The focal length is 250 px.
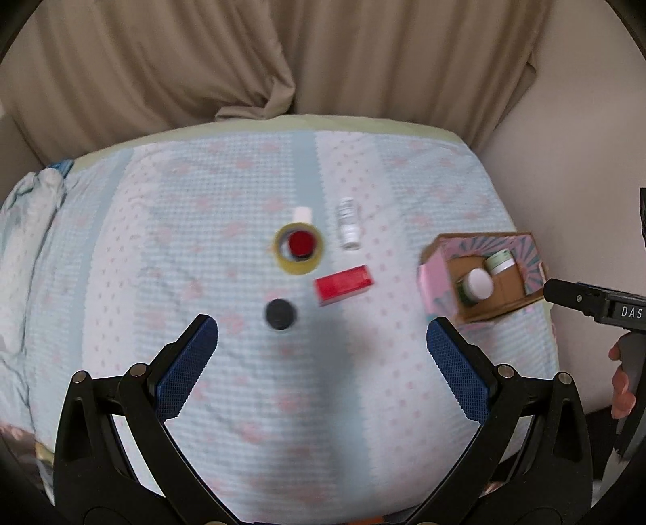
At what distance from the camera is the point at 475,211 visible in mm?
598

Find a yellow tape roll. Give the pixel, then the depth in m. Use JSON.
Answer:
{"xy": [300, 249], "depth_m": 0.466}

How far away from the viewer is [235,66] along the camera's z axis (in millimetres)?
553

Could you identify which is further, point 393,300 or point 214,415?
point 393,300

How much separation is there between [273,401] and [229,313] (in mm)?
176

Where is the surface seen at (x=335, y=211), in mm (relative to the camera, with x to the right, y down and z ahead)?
(28, -82, 555)

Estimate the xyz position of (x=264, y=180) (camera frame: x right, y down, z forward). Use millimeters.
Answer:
(-143, -163, 578)

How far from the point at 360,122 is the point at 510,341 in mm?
773

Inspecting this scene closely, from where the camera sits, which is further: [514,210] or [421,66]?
[514,210]

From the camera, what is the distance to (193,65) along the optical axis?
0.517 metres

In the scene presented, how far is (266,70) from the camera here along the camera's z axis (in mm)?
599

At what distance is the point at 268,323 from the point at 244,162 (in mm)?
423

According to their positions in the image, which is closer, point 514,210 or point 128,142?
point 128,142

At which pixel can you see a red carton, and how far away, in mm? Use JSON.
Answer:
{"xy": [343, 284], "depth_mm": 439}

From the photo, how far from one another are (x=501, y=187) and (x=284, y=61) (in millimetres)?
923

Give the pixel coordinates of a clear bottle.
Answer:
(349, 223)

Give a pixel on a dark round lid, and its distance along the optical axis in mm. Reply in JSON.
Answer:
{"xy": [280, 313], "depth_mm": 399}

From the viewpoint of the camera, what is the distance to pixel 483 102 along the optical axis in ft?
2.321

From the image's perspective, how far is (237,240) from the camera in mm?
496

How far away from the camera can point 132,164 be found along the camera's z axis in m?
0.571

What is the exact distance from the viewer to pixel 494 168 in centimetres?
82.7
